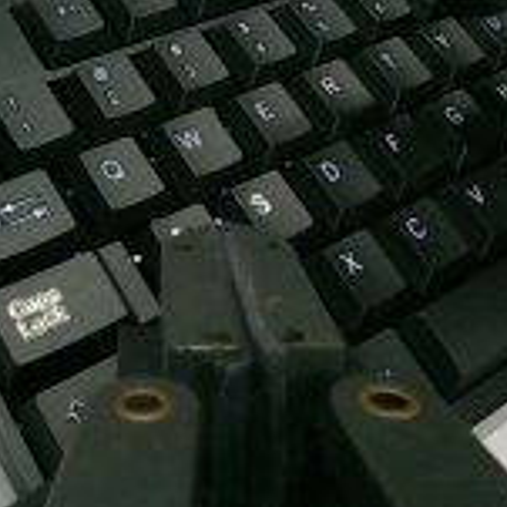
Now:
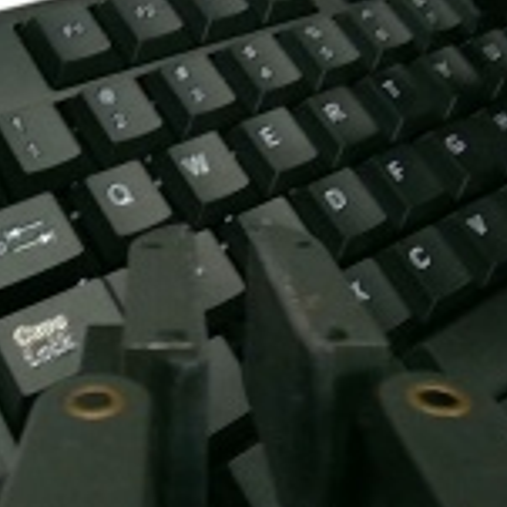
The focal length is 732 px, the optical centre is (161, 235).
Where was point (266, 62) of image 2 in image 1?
[261, 37]
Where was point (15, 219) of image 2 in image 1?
[8, 196]
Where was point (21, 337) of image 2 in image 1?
[15, 310]
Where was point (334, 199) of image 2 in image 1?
[328, 172]
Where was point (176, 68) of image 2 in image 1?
[170, 45]
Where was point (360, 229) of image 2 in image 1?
[356, 200]
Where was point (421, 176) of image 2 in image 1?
[418, 147]
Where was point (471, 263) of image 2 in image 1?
[469, 233]
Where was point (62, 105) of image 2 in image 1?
[55, 84]
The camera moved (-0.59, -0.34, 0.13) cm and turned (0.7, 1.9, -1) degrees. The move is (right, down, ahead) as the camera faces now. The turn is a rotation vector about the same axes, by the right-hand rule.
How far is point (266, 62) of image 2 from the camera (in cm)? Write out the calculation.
Same point in image 1: (261, 37)
Lens distortion: small
Without the rotation = (261, 37) rotated by (-0.7, -1.9, 1) degrees = (239, 49)
Parallax in x = 239 - 266 = -27 px
Pixels from centre = 239 - 161 = 78 px
Depth = (focal length · move right - pixels from centre · move ahead) / parallax = (732 · (-0.59) - 78 · 0.13) / (-27) = (-431.88 - 10.14) / (-27) = -442.02 / (-27) = 16.4 cm
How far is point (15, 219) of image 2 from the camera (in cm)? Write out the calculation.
Same point in image 1: (8, 196)
Lens distortion: small
Without the rotation = (8, 196) rotated by (-0.7, -1.9, 1) degrees = (-17, 202)
Parallax in x = -17 - 15 = -32 px
Pixels from centre = -17 - 161 = -178 px
Depth = (focal length · move right - pixels from centre · move ahead) / parallax = (732 · (-0.59) - (-178) · 0.13) / (-32) = (-431.88 - (-23.14)) / (-32) = -408.74 / (-32) = 12.8 cm
